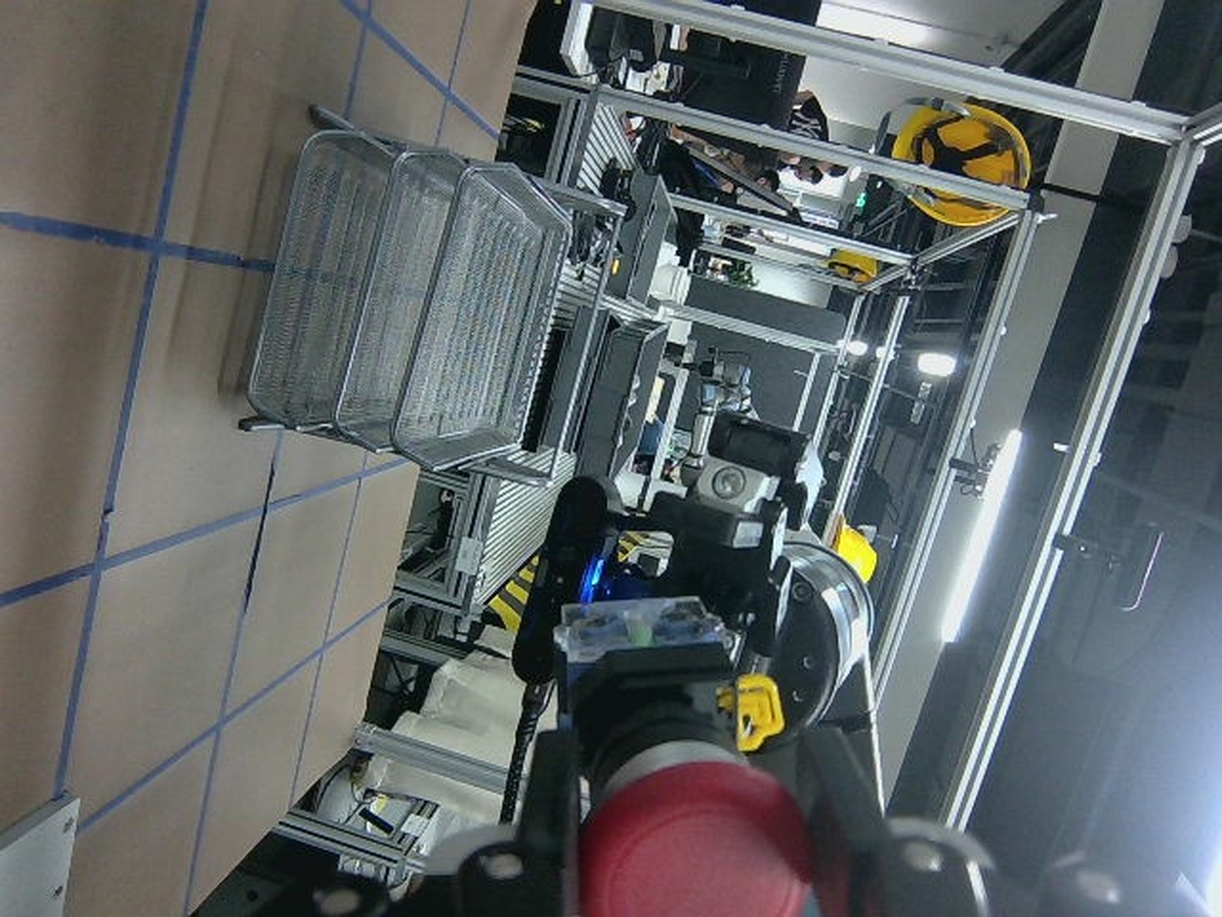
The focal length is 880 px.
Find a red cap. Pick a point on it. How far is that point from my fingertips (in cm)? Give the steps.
Where the fingertips would meet: at (684, 779), depth ≈ 16.0 cm
Red cap: at (701, 839), depth ≈ 13.1 cm
Forward = object depth - fingertip depth = 13.1 - 16.0 = -2.9 cm
Right of the fingertips ≈ 0.0 cm
Down from the fingertips ≈ -0.2 cm
Total distance = √(forward² + right² + down²) = √((-2.9)² + 0.0² + (-0.2)²) = 2.9 cm
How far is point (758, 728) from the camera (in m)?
0.233
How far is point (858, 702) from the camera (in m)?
0.418
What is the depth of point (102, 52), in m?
0.517
